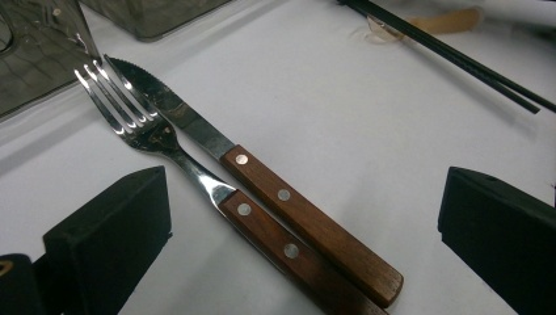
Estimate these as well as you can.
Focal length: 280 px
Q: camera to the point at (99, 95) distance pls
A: Roughly 160 mm.
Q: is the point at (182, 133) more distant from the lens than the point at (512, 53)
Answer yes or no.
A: No.
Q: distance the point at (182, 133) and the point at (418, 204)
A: Roughly 132 mm.
